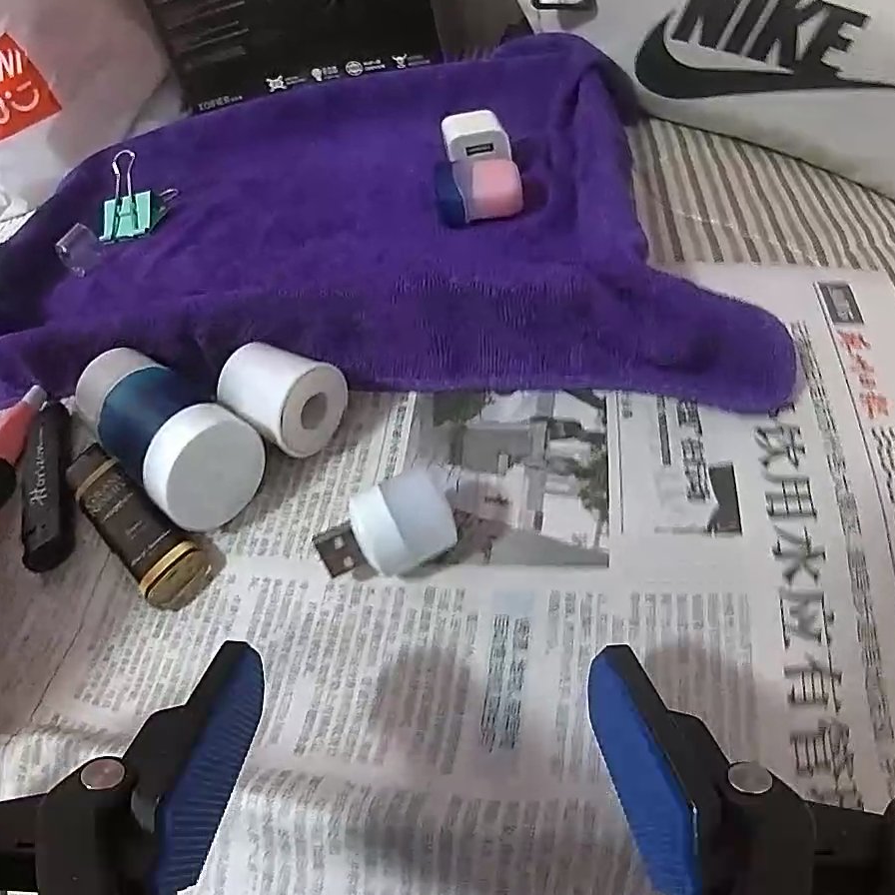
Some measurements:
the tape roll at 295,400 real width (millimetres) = 26
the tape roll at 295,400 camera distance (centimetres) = 17.4
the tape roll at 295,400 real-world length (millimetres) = 41
